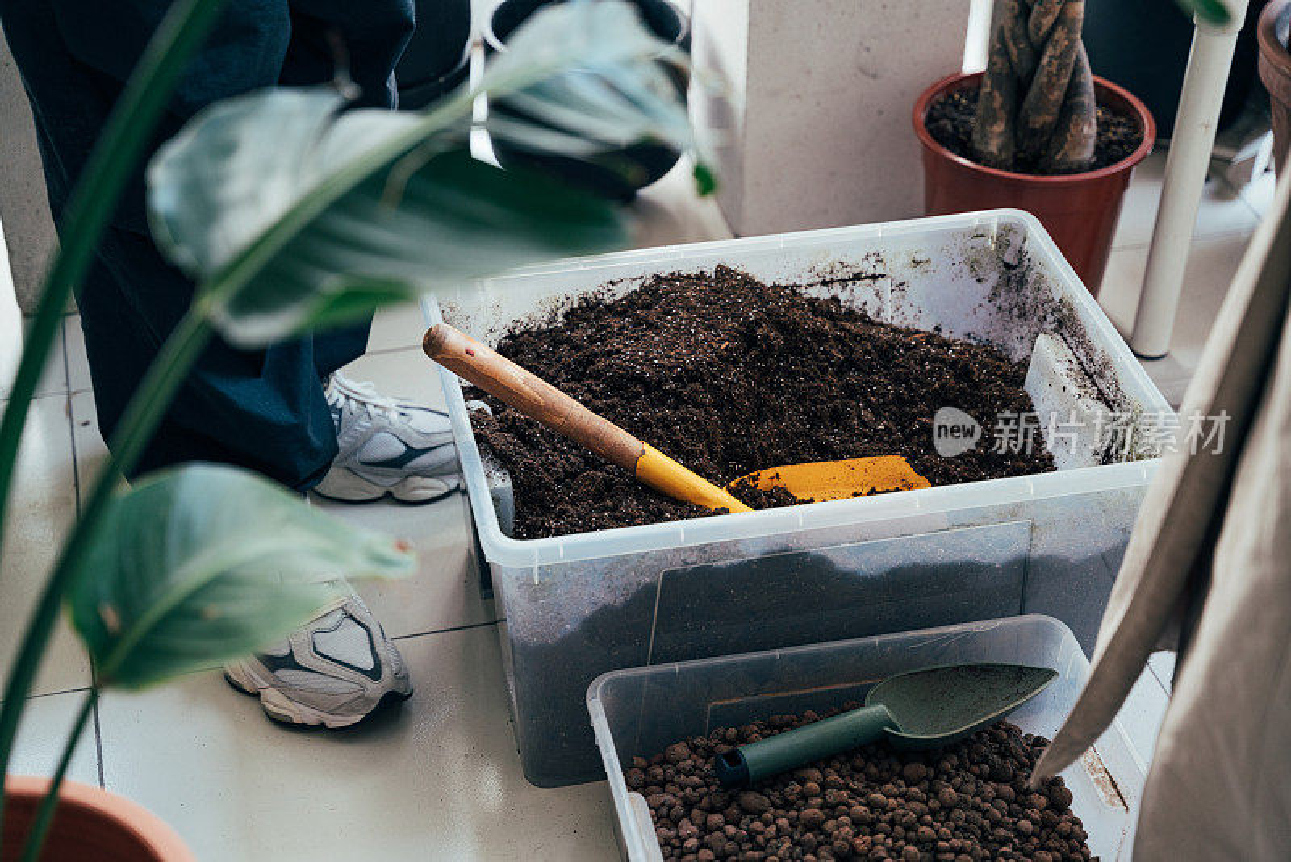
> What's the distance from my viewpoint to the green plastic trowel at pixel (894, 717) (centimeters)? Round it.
159 centimeters.
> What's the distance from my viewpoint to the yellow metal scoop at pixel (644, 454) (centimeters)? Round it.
165 centimeters.
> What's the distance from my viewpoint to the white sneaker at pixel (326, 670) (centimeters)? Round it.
170 centimeters.
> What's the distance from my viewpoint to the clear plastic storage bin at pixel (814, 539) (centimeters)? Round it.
160 centimeters.
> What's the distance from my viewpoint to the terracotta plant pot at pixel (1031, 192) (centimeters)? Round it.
198 centimeters.
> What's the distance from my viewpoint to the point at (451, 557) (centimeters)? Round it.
189 centimeters.
